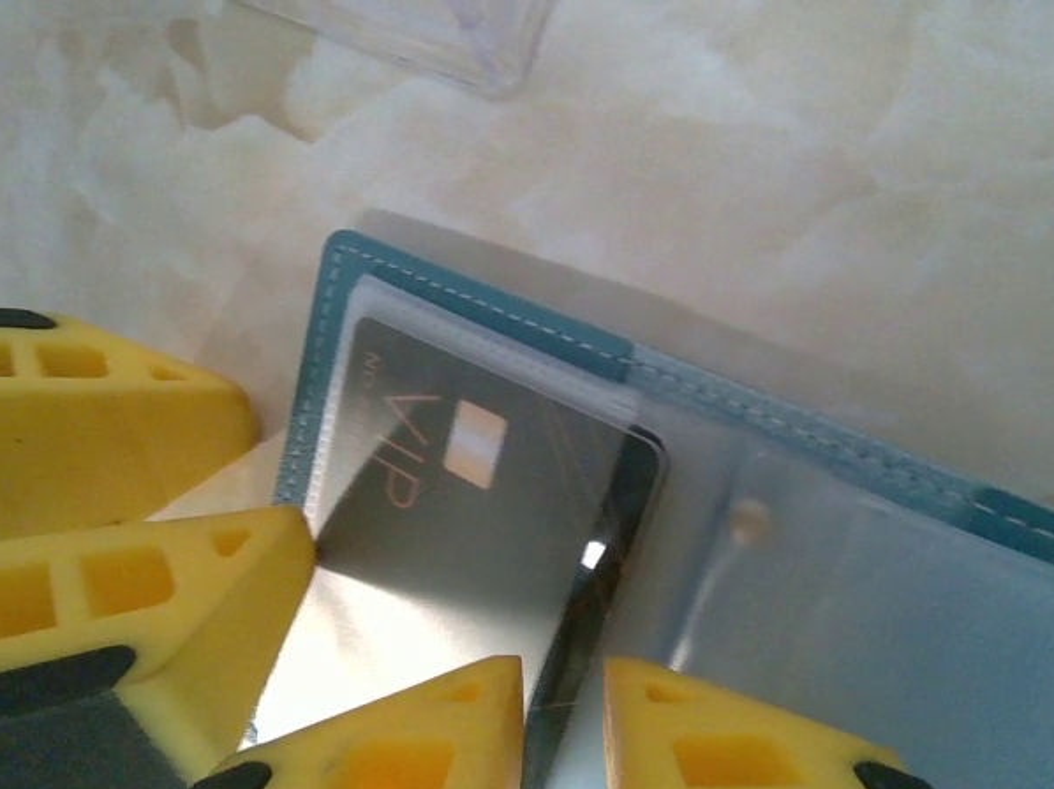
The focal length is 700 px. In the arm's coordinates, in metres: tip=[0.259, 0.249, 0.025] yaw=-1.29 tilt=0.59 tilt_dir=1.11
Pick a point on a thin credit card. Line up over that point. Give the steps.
Thin credit card: at (483, 502)
Where the gripper would land: (573, 684)
Gap right in the image ≈ -0.012 m
Gap up in the image ≈ 0.025 m
Image right, in the arm's axes = (cos(yaw), sin(yaw)) = (cos(-1.29), sin(-1.29)) = (0.277, -0.961)
Image up, in the arm's axes = (-sin(yaw), cos(yaw)) = (0.961, 0.277)
Move = gap right × image right + gap up × image up = -0.012 × (0.277, -0.961) + 0.025 × (0.961, 0.277) = (0.021, 0.018) m
Goal = tip + move = (0.259, 0.249) + (0.021, 0.018) = (0.280, 0.267) m
Length of the move = √(0.021² + 0.018²) = 0.028 m
Lined up to begin with (within 0.02 m)? 0.028 ≥ 0.02, so no
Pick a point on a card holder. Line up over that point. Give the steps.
Card holder: at (816, 571)
Where the gripper would land: (573, 684)
Gap right in the image ≈ 0.031 m
Gap up in the image ≈ 0.018 m
Image right, in the arm's axes = (cos(yaw), sin(yaw)) = (cos(-1.29), sin(-1.29)) = (0.277, -0.961)
Image up, in the arm's axes = (-sin(yaw), cos(yaw)) = (0.961, 0.277)
Move = gap right × image right + gap up × image up = 0.031 × (0.277, -0.961) + 0.018 × (0.961, 0.277) = (0.026, -0.025) m
Goal = tip + move = (0.259, 0.249) + (0.026, -0.025) = (0.285, 0.224) m
Length of the move = √(0.026² + (-0.025)²) = 0.036 m
Lined up to begin with (within 0.02 m)? 0.036 ≥ 0.02, so no
